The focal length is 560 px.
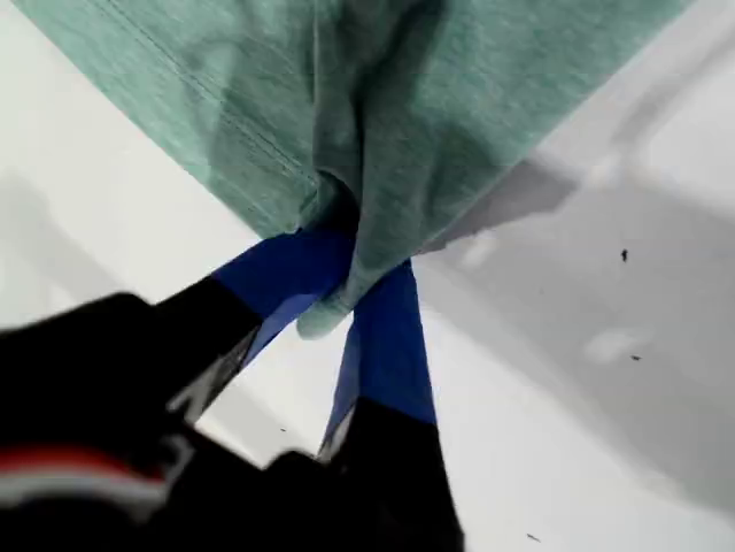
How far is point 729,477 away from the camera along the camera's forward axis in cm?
14.4

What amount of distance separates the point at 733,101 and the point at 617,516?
12.3 centimetres

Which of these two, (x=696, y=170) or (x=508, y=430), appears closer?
(x=696, y=170)

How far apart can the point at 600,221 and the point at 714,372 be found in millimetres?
45

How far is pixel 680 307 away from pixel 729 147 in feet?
0.122

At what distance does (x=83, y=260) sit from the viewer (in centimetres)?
22.3

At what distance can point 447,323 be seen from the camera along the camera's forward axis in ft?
0.511

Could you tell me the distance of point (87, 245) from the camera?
0.709 feet

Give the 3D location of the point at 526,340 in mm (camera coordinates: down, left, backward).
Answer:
(17, -42, -147)

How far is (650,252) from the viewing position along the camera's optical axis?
120 millimetres

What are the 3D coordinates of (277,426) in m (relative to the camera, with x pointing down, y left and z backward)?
(0.061, 0.036, -0.231)

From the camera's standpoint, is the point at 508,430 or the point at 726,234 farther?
the point at 508,430

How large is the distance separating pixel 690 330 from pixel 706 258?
19 mm

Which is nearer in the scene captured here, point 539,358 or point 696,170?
point 696,170

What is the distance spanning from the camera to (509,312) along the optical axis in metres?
0.144

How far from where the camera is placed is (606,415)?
0.149 m

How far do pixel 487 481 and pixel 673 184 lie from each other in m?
0.113

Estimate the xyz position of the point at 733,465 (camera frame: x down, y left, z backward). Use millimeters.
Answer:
(47, -92, -141)

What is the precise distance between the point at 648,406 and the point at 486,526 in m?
0.085

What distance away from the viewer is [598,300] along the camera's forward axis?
0.432 ft

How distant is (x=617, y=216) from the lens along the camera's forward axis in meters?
0.119
